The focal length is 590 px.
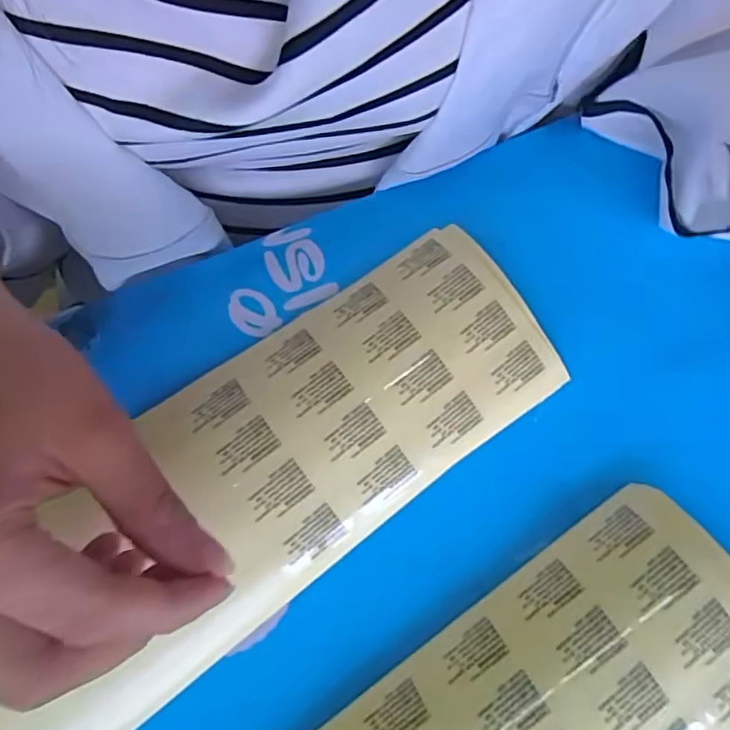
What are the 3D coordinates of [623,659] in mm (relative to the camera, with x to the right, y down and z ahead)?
(98, 109, 225)

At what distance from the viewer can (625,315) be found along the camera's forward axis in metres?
0.32

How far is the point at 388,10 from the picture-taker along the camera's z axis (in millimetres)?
177

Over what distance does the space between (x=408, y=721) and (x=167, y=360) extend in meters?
0.18

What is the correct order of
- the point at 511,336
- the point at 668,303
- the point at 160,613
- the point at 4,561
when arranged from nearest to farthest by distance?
the point at 4,561, the point at 160,613, the point at 511,336, the point at 668,303

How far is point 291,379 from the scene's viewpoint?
260 mm

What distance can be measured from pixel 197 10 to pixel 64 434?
0.13 metres

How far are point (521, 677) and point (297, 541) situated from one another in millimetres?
101

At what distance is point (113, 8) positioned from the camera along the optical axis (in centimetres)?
17.7

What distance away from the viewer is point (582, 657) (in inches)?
8.93

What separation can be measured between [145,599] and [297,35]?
171mm

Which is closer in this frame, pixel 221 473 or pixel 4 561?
pixel 4 561

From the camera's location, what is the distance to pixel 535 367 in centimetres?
26.7

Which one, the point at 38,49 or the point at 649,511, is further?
the point at 649,511

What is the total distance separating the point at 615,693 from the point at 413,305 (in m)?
0.17

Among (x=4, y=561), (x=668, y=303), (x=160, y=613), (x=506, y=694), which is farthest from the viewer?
(x=668, y=303)

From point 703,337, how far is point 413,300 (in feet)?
0.52

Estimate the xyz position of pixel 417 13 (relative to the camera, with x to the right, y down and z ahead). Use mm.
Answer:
(18, -115, 181)

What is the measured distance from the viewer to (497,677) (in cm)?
23.2

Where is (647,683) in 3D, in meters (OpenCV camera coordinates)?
(0.106, 0.116, 0.222)

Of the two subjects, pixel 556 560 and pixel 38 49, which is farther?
pixel 556 560

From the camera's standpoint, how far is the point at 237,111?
0.637 ft

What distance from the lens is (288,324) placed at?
277mm
